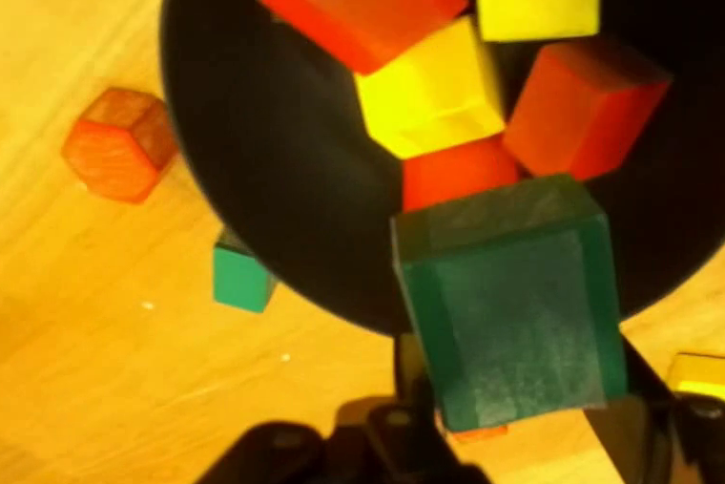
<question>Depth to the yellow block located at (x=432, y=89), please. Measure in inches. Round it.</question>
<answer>Roughly 8 in from the viewpoint.</answer>
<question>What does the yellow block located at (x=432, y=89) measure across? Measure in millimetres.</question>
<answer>I'd estimate 42 mm.</answer>
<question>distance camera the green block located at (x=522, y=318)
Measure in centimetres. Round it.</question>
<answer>13 cm from the camera.</answer>
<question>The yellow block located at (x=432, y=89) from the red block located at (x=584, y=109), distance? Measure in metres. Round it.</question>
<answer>That's roughly 0.05 m.</answer>
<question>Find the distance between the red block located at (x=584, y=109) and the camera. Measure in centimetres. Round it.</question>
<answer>21 cm or so.</answer>
